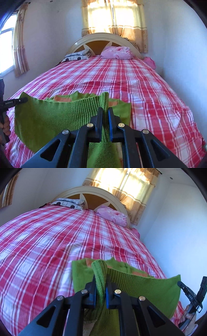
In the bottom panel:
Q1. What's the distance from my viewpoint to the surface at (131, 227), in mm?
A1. Its depth is about 1701 mm.

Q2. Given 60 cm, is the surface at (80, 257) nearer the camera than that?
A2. Yes.

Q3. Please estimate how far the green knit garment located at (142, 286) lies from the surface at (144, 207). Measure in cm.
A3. The distance is about 195.0 cm.

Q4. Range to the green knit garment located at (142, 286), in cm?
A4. The green knit garment located at (142, 286) sits about 14.6 cm away.

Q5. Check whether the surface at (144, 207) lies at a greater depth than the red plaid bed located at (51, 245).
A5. Yes.

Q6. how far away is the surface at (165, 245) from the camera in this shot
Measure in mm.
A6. Roughly 1232 mm.

